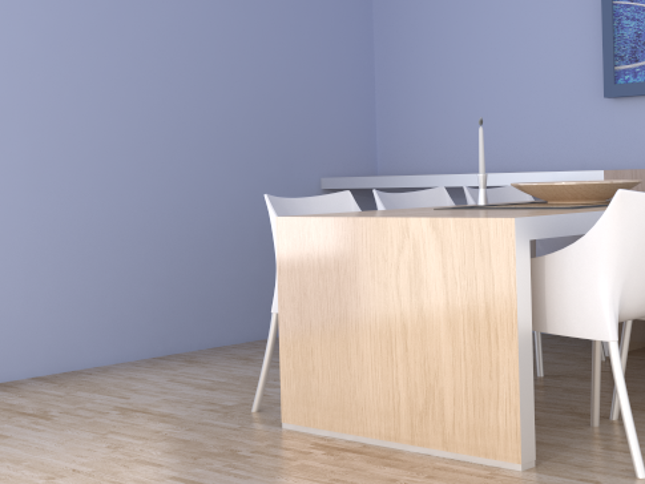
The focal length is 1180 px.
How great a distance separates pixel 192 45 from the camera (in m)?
5.90

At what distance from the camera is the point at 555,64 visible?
5920 millimetres

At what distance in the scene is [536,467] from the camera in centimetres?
337

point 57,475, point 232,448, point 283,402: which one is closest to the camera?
point 57,475

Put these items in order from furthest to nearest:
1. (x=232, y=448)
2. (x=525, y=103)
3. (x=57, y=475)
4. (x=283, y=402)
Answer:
1. (x=525, y=103)
2. (x=283, y=402)
3. (x=232, y=448)
4. (x=57, y=475)

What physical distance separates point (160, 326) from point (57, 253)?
2.20 ft

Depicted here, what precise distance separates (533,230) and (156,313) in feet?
9.27

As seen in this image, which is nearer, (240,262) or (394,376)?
(394,376)

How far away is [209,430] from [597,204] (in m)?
1.59

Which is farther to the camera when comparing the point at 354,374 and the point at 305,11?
the point at 305,11

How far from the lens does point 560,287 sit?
3.38 meters

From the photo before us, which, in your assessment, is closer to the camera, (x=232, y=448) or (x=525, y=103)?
(x=232, y=448)

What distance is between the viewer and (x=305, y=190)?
21.2ft

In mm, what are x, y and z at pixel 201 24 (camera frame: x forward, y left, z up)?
(5932, 605, 1092)

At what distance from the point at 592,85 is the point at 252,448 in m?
2.91

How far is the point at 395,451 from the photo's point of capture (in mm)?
3646

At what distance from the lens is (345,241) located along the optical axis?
3.78 metres

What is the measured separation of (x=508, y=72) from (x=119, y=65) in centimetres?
201

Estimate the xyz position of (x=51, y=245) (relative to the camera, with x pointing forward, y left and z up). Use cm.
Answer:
(538, 121, -1)

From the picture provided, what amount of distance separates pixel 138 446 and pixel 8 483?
0.51 m

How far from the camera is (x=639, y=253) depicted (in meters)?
3.30

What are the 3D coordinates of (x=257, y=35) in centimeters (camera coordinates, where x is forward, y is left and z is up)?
(619, 34, 109)

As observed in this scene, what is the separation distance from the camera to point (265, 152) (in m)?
6.25
